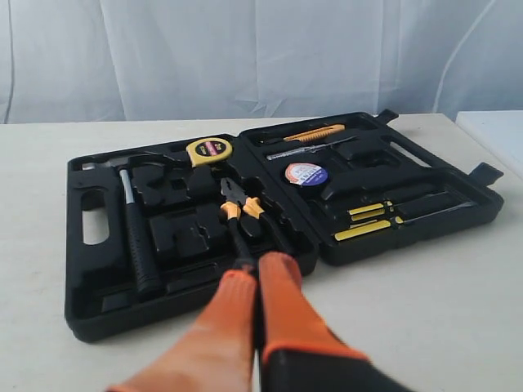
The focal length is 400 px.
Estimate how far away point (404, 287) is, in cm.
35.6
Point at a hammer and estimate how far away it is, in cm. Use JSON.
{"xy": [134, 233], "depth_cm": 37.9}
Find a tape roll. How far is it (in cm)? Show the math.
Pixel: (304, 173)
Edges: (284, 175), (328, 175)
Apparent span = 328 − 284 = 44 px
Real span ≈ 5.0 cm
Distance from the camera = focal length × real span ÷ apparent span = 400 × 5.0 ÷ 44 = 45.5 cm
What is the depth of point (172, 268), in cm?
36.1
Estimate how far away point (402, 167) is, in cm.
48.4
